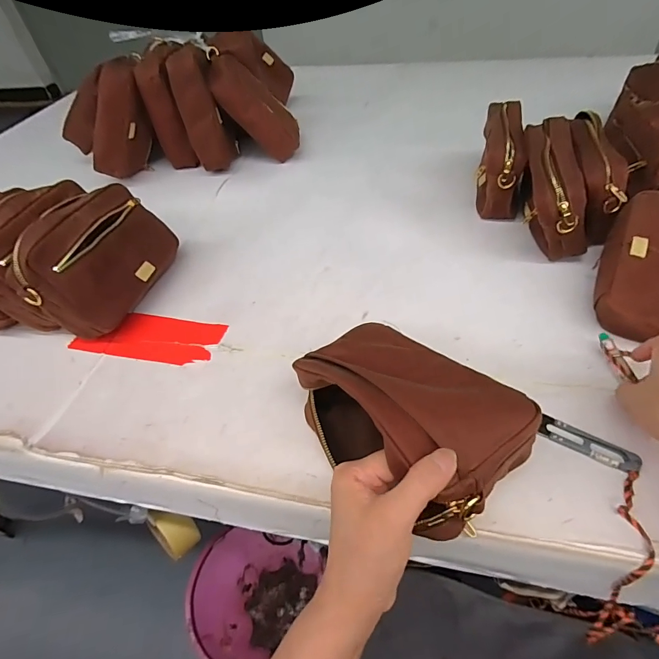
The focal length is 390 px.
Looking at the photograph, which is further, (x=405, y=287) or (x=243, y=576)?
(x=243, y=576)

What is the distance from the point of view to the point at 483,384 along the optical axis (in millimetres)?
317

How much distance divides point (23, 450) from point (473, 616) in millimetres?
508

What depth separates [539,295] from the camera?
0.489 m

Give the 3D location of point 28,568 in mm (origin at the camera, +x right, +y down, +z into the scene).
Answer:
(-889, 705, 1152)

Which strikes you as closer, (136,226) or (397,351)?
(397,351)

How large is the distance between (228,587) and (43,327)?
689 millimetres

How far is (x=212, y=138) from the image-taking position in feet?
2.460

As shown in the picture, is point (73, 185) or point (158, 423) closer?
point (158, 423)

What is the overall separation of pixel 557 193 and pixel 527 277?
106mm

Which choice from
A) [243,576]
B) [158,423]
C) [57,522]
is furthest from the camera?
[57,522]

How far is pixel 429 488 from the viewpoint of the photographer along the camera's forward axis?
24.3cm

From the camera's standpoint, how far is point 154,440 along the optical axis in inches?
15.11

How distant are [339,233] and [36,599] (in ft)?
4.725

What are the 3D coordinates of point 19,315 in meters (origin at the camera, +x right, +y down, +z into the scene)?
(-0.383, -0.017, 0.482)

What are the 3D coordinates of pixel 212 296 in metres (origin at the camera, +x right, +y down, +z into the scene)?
(-0.160, -0.046, 0.535)

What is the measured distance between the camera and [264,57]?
90.1 centimetres

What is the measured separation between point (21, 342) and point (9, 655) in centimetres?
123.0

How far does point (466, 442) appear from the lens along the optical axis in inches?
10.50

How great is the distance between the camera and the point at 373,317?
1.596 feet

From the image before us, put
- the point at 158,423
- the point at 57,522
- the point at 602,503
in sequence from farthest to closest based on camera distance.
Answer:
the point at 57,522 > the point at 158,423 > the point at 602,503

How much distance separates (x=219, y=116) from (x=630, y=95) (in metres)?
0.776

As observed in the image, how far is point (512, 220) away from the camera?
0.609 meters
